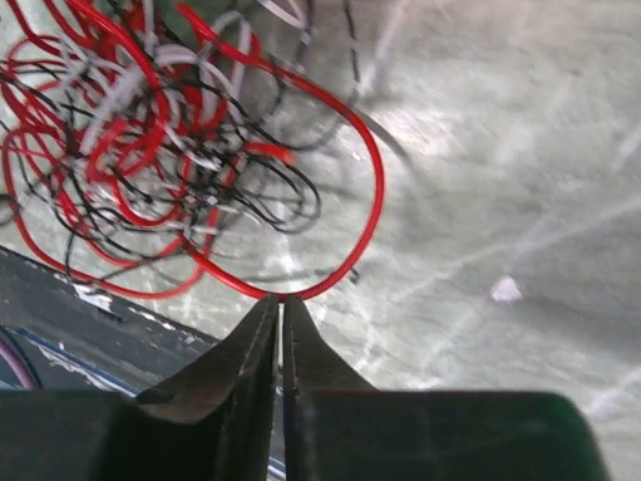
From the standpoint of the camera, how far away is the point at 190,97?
14.6 centimetres

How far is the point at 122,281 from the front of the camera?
0.26m

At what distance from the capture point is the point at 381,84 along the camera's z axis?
161mm

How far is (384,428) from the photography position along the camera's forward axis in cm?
3.2

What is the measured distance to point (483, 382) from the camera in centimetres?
18.7

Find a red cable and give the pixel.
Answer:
(378, 182)

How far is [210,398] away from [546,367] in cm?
14.2

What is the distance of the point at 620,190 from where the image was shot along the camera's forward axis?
0.468ft

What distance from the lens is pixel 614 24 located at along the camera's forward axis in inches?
5.08

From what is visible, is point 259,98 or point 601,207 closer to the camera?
point 601,207

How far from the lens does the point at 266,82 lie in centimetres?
17.9

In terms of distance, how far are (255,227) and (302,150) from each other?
43mm

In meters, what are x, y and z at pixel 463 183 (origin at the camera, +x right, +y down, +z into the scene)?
(0.046, -0.018, 0.162)

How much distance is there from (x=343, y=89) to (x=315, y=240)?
59 millimetres

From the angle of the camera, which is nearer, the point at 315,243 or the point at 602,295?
the point at 602,295

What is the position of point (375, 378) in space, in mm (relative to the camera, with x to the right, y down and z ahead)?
(23, 58, 209)

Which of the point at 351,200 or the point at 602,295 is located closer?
the point at 602,295

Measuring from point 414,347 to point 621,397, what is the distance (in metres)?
0.07
